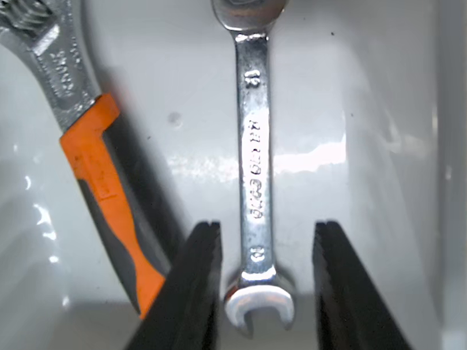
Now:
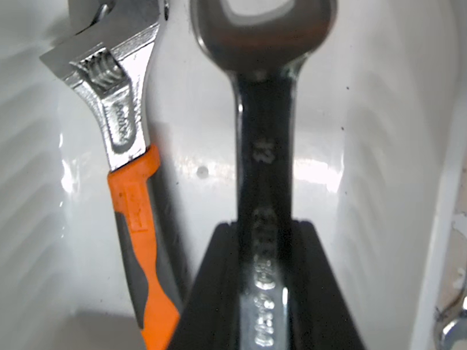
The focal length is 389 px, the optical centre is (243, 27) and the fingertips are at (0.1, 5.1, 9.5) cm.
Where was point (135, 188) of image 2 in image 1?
[91, 147]
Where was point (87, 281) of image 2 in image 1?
[76, 267]
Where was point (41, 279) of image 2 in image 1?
[17, 271]
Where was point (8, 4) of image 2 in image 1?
out of view
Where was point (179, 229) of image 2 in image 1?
[160, 190]
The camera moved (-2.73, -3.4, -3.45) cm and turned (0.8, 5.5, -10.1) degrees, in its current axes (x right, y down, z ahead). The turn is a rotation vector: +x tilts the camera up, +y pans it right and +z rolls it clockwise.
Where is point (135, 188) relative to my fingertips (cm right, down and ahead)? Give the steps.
Match in image 1: (91, 147)
Lens distortion: small
Corrected for the turn = (91, 147) rotated by (-0.8, -5.5, 10.1) degrees = (25, 125)
Disparity in x = 25 - 135 = -110 px
Pixels from centre = 25 - 243 = -218 px
Depth = (focal length · move right - pixels from centre · move ahead) / disparity = (389 · (-2.73) - (-218) · (-3.45)) / (-110) = (-1061.97 - 752.1) / (-110) = -1814.07 / (-110) = 16.5 cm
Right of the camera ≈ -4.6 cm
Down from the camera ≈ 6.4 cm
Offset = (right, down, depth) - fingertips = (-4.6, 6.4, 16.5) - (0.1, 5.1, 9.5) = (-4.7, 1.3, 7.0) cm
Between the fingers? no
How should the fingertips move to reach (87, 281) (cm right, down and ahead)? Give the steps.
Match in image 1: (76, 267)
Lens distortion: small
Corrected for the turn = (76, 267) rotated by (-0.8, -5.5, 10.1) degrees = (-15, 249)
Disparity in x = -15 - 87 = -102 px
Pixels from centre = -15 - 243 = -258 px
Depth = (focal length · move right - pixels from centre · move ahead) / disparity = (389 · (-2.73) - (-258) · (-3.45)) / (-102) = (-1061.97 - 890.1) / (-102) = -1952.07 / (-102) = 19.1 cm
Right of the camera ≈ -7.7 cm
Down from the camera ≈ 11.7 cm
Offset = (right, down, depth) - fingertips = (-7.7, 11.7, 19.1) - (0.1, 5.1, 9.5) = (-7.8, 6.6, 9.6) cm
Between the fingers? no
